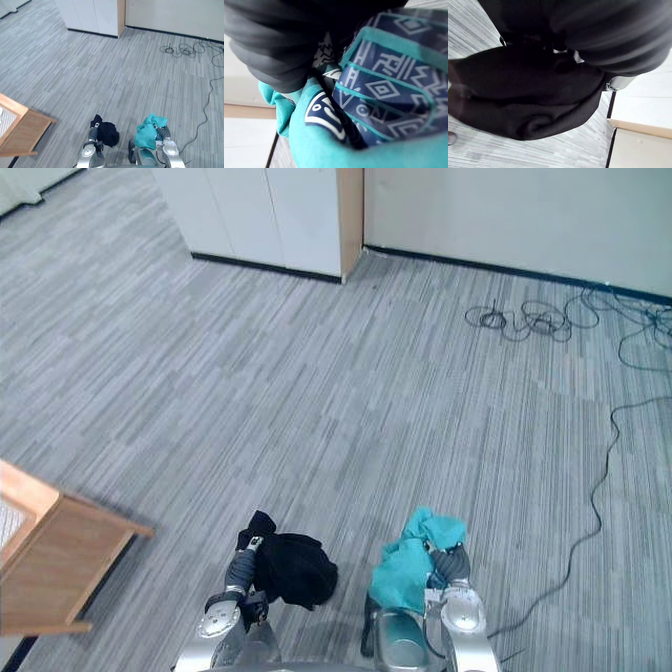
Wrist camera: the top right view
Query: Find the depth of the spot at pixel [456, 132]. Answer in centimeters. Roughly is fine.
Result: 45cm from the camera.
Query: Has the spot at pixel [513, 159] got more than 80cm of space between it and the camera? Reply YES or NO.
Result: NO
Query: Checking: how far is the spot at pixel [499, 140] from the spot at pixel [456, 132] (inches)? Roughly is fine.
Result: The distance is about 7in.
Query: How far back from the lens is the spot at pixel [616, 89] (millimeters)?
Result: 96mm, roughly.
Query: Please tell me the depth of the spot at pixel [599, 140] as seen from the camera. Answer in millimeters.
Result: 1436mm from the camera.
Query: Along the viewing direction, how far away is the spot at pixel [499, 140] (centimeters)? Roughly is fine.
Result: Around 56cm.
